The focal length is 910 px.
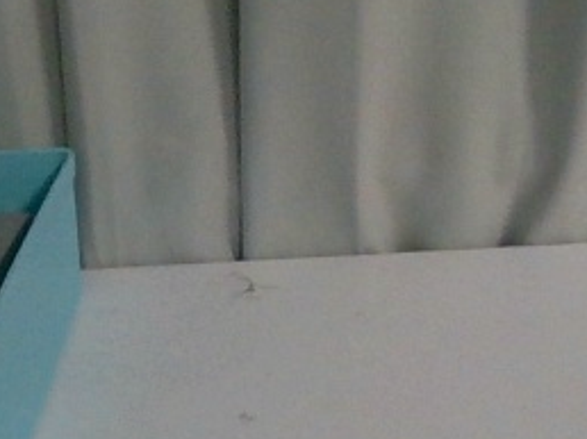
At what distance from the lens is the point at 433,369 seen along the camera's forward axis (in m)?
0.546

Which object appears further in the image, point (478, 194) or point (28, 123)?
point (478, 194)

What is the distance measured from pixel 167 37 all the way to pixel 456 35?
18.1cm

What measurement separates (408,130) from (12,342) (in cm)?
30.4

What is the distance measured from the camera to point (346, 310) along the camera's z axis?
0.602 metres

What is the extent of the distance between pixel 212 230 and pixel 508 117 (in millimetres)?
219

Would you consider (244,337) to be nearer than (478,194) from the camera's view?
Yes

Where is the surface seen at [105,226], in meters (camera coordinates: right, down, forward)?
(-0.131, 0.005, 0.631)

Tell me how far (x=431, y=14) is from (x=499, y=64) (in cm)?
5.9

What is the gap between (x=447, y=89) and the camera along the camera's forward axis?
0.602m

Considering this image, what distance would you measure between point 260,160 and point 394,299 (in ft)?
0.427

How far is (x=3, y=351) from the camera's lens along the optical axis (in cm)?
42.8

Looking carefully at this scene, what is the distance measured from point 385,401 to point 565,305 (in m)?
0.160

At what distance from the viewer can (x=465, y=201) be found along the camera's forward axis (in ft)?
2.129

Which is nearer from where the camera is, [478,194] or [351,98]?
[351,98]

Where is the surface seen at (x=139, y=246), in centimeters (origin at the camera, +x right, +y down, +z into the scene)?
(-11.0, 2.0, 64.9)

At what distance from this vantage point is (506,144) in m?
0.633

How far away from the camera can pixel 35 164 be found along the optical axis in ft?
1.920

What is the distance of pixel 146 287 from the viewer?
2.073 ft

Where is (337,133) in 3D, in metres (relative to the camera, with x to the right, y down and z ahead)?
(0.029, -0.056, 0.601)

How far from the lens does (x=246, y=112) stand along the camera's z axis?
596mm
